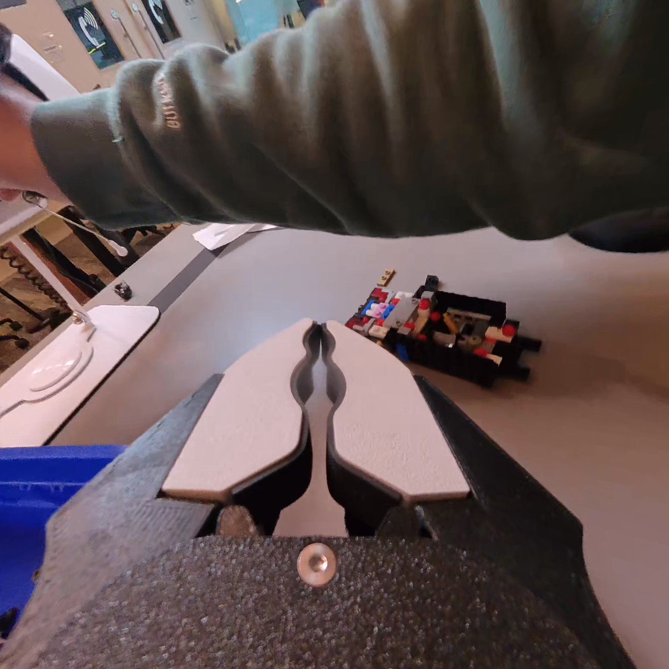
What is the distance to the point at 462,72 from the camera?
135 millimetres

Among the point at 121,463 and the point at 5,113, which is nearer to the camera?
the point at 121,463

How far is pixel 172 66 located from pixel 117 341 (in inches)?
12.36

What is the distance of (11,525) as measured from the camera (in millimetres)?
220

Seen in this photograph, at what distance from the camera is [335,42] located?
5.59 inches

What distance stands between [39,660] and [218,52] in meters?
0.22

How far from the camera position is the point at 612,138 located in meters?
0.14

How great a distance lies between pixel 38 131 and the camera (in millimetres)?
160

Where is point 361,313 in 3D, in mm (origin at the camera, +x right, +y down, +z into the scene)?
(21, -15, 260)

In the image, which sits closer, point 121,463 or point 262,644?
point 262,644

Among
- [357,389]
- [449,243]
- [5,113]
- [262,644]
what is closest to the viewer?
[262,644]

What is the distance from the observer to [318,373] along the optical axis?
0.835ft

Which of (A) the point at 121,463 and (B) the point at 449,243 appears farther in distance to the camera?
(B) the point at 449,243

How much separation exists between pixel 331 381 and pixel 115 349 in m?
0.36

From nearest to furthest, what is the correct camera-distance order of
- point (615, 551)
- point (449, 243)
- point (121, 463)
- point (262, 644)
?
point (262, 644) < point (121, 463) < point (615, 551) < point (449, 243)

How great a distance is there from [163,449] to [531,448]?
0.604ft

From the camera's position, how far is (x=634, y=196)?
16.1 cm

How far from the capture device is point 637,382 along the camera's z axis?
18.4 cm

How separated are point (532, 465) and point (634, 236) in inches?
7.64

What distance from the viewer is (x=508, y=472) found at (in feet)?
0.22

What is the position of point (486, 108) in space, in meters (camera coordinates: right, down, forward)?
(0.063, -0.093, 0.139)

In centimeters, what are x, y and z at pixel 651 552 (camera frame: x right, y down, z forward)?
(13.3, 9.3, 13.4)
